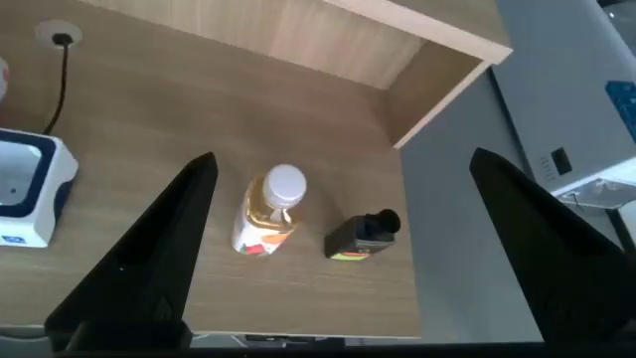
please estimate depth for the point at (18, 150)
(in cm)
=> about 34.2 cm
